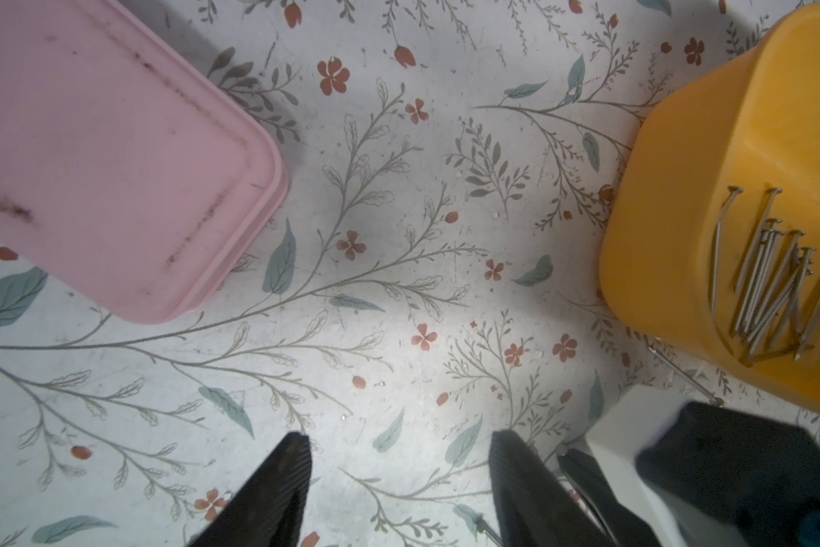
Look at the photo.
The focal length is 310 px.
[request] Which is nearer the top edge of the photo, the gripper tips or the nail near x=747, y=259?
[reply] The nail near x=747, y=259 is closer to the top edge than the gripper tips.
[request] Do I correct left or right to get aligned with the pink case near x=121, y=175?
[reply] Left, as far as I can tell.
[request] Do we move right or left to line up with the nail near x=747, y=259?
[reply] The answer is right.
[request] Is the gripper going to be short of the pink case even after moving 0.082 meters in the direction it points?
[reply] no
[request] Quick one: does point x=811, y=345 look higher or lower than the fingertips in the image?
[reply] Point x=811, y=345 is higher in the image.
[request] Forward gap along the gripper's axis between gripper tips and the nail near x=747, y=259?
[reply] 0.132 meters forward.
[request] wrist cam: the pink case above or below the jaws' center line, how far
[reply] Approximately 0.067 meters up.
